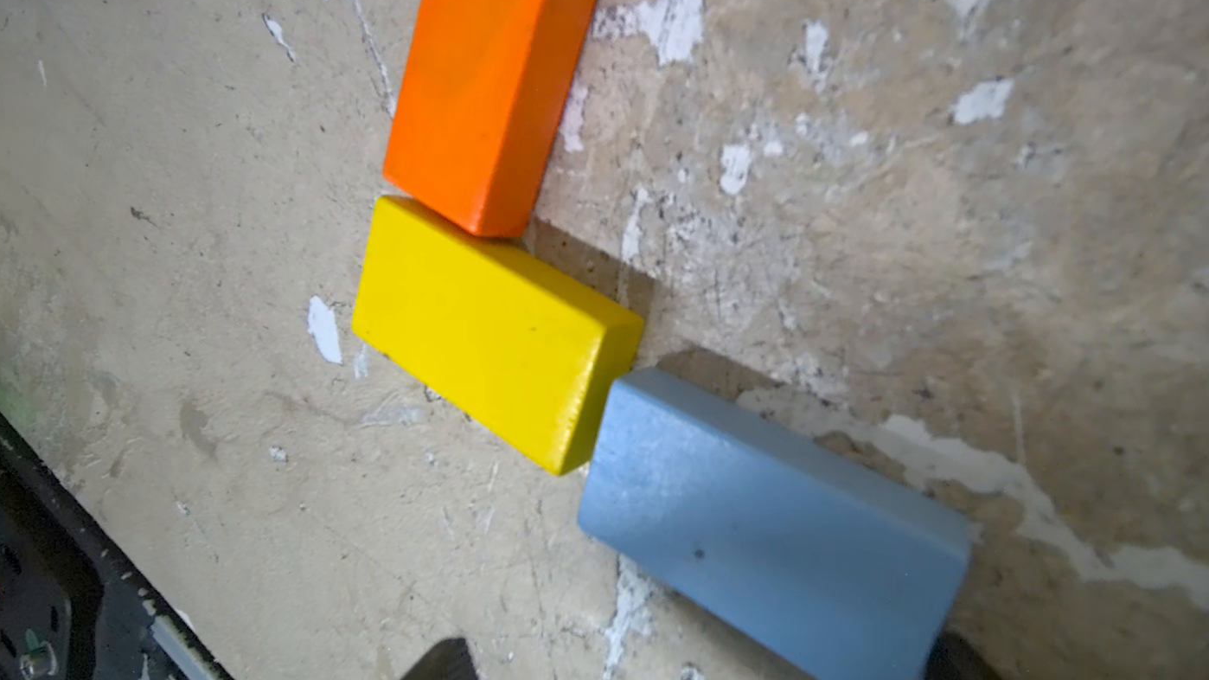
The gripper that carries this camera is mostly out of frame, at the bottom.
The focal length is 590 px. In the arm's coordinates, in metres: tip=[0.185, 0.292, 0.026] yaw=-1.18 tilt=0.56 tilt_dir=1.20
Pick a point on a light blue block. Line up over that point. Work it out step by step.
Light blue block: at (773, 541)
Spot straight below the gripper: (737, 612)
Offset right in the picture ≈ 0.011 m
Offset up in the picture ≈ 0.021 m
Picture right, in the arm's axes = (cos(yaw), sin(yaw)) = (cos(-1.18), sin(-1.18)) = (0.381, -0.925)
Picture up, in the arm's axes = (-sin(yaw), cos(yaw)) = (0.925, 0.381)
Move = offset right × picture right + offset up × picture up = 0.011 × (0.381, -0.925) + 0.021 × (0.925, 0.381) = (0.024, -0.002) m
Target = tip + move = (0.185, 0.292) + (0.024, -0.002) = (0.209, 0.290) m
Distance to move = √(0.024² + (-0.002)²) = 0.024 m
Lined up before the move (within 0.02 m)? 0.024 ≥ 0.02, so no
